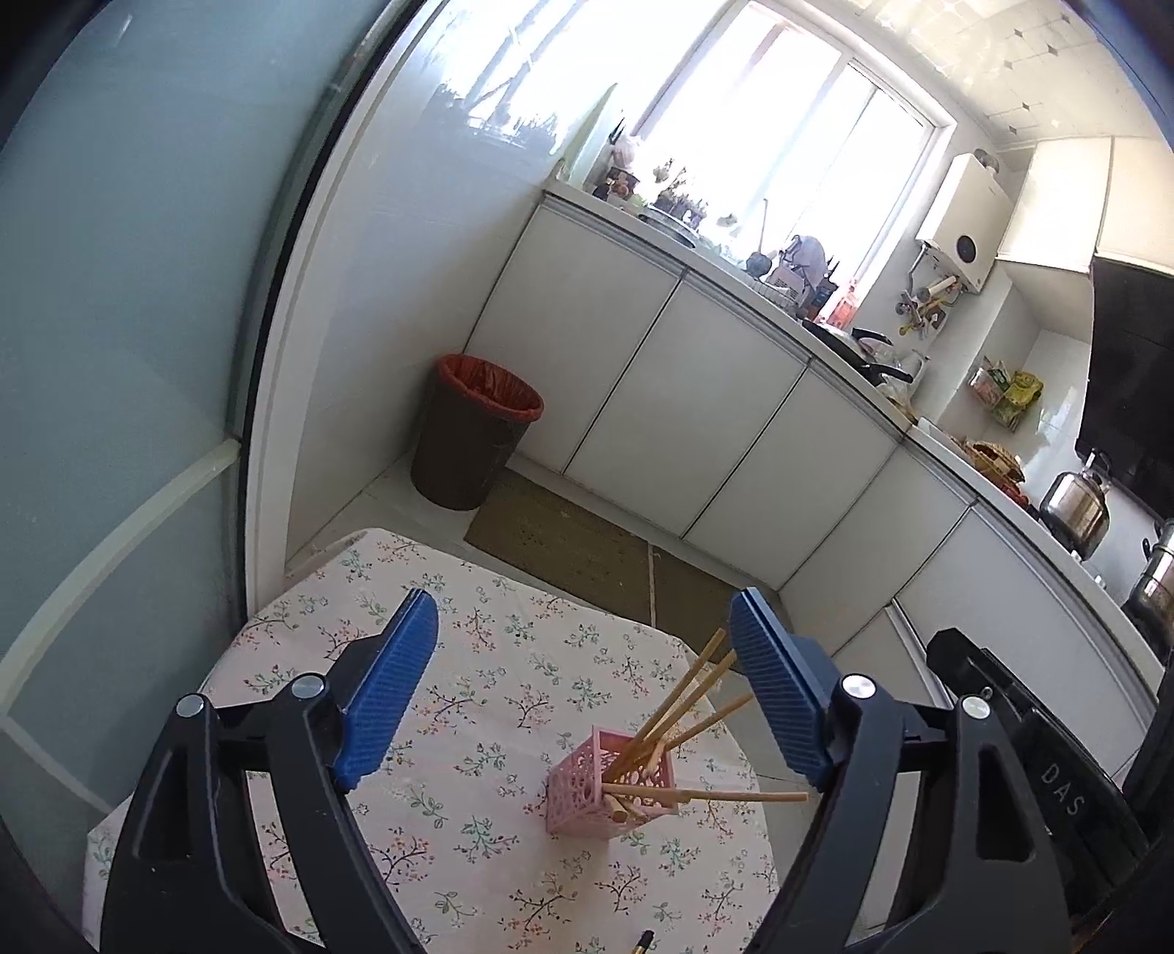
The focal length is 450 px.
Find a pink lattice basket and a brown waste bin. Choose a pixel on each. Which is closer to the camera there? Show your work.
Pink lattice basket: at (577, 809), depth ≈ 29.8 cm
Brown waste bin: at (483, 409), depth ≈ 90.6 cm
Compare the depths: 29.8 < 90.6
Answer: pink lattice basket
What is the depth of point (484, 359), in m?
1.163
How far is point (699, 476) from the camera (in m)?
1.245
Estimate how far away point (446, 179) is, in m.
0.520
